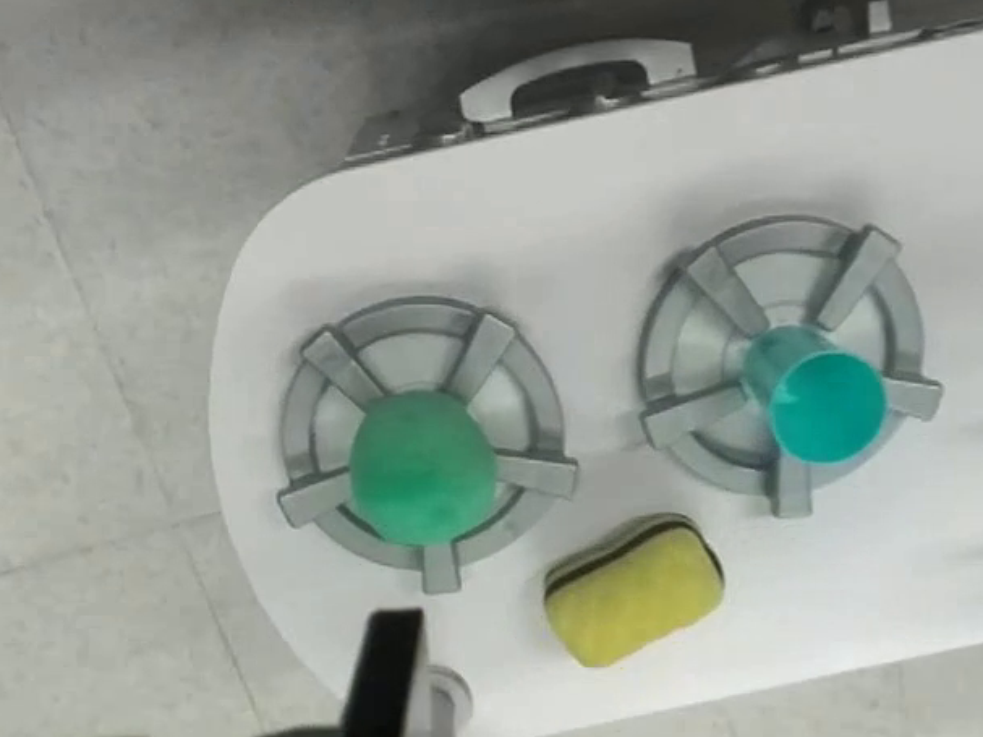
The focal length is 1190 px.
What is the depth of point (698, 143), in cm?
51.5
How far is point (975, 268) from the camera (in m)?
0.535
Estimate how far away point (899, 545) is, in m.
0.590
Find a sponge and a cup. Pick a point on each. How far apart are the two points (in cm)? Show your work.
Sponge: pixel (634, 590), depth: about 56.1 cm
Cup: pixel (817, 396), depth: about 47.3 cm
Gap across the image: about 10.6 cm
Depth gap = 56.1 - 47.3 = 8.8 cm
Total distance = sqrt(gap across the image^2 + depth gap^2) = sqrt(10.6^2 + 8.8^2) = 13.8 cm
